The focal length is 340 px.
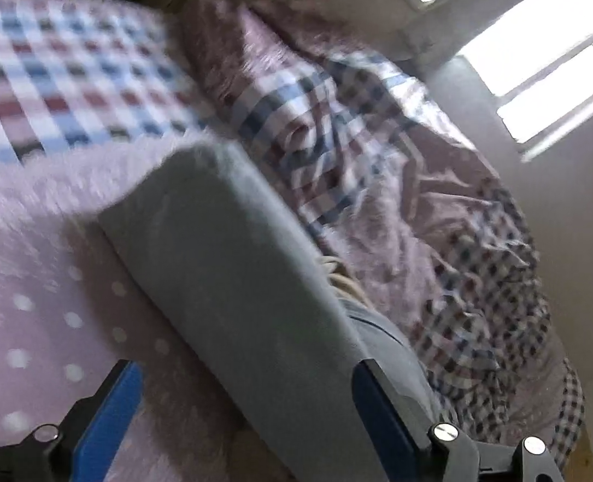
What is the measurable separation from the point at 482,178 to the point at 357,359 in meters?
0.72

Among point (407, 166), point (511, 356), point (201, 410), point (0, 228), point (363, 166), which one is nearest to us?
point (0, 228)

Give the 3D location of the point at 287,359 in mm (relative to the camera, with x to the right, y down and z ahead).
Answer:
(-4, 60, 164)

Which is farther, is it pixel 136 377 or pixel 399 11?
pixel 399 11

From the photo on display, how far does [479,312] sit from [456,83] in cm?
77.8

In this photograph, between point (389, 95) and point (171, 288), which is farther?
point (389, 95)

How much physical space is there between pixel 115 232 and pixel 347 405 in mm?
168

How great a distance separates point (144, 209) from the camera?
0.608ft

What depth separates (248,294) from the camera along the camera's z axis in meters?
0.17

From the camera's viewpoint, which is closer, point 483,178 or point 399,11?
point 483,178

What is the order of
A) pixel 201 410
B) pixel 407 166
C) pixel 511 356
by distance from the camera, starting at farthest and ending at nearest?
pixel 511 356 → pixel 407 166 → pixel 201 410

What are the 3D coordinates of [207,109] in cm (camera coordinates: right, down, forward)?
(-11.1, -17.6, 40.9)

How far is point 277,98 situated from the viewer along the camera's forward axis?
1.383 feet

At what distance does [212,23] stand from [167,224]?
44.1 centimetres

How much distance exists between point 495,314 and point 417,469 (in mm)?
827

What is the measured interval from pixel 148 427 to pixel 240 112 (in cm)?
38.3

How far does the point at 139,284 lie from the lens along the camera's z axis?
187 mm

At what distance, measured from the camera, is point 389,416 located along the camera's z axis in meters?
0.08

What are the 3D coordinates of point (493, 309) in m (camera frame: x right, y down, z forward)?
(0.501, 0.154, 0.725)

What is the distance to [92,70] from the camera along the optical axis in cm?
26.2

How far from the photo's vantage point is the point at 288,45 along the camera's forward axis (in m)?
0.65

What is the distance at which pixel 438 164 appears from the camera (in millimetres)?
663

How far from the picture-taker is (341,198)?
1.537 ft
